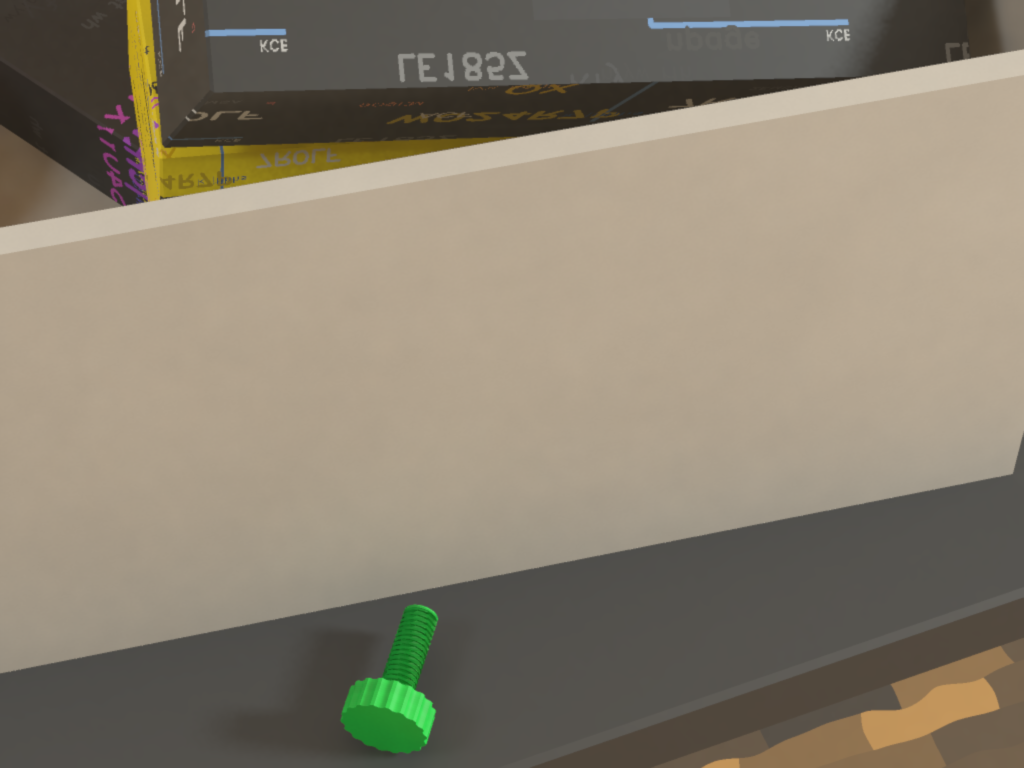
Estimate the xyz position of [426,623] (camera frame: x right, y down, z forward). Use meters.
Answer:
(-0.023, 0.065, 0.678)

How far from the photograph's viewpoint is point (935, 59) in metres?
0.629

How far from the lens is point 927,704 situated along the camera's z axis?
1620 mm

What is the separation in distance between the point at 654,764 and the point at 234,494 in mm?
145

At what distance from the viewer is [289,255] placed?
0.578 metres

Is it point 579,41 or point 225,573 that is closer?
point 579,41

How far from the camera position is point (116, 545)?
652 millimetres

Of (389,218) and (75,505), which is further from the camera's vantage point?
(75,505)

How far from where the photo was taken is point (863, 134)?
590 mm

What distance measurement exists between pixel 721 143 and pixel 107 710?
23.7 cm

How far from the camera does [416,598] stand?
0.700 m

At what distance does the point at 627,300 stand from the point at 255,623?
6.06 inches

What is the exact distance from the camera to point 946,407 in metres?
0.689

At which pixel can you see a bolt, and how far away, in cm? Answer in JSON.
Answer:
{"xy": [394, 694], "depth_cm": 65.4}

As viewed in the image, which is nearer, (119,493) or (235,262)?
(235,262)

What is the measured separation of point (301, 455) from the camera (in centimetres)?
63.9

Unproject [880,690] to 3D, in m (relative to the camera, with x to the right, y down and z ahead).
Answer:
(0.242, 0.201, 1.626)

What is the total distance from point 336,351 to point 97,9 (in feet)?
0.755
